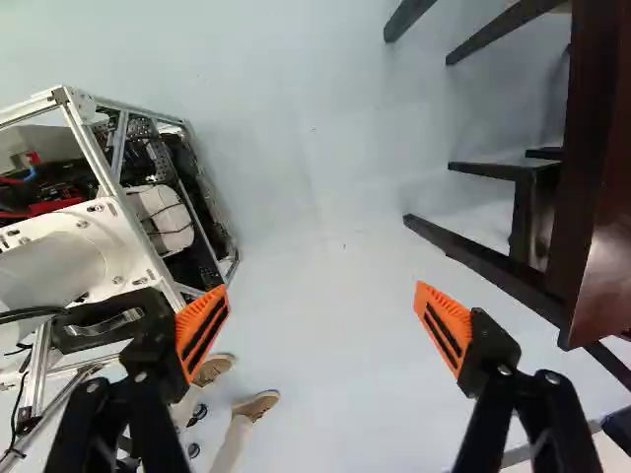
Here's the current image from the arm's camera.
- How far from the camera would you say the surface at (387,414) is (inches)?
- I'd estimate 59.2 inches.
- Give me the depth of the surface at (337,378). In inches, please.
- Depth: 53.5 inches.
- Depth estimate for the surface at (109,16), please. In inches, please.
- 28.9 inches from the camera.
- Let me know the depth of the surface at (314,242). In inches, please.
- 41.6 inches, roughly.
- I'd like the distance from the camera to the surface at (415,211). In inches, please.
- Roughly 41.1 inches.
- Estimate how far from the lens the surface at (429,172) is. In inches, please.
- 38.9 inches, roughly.
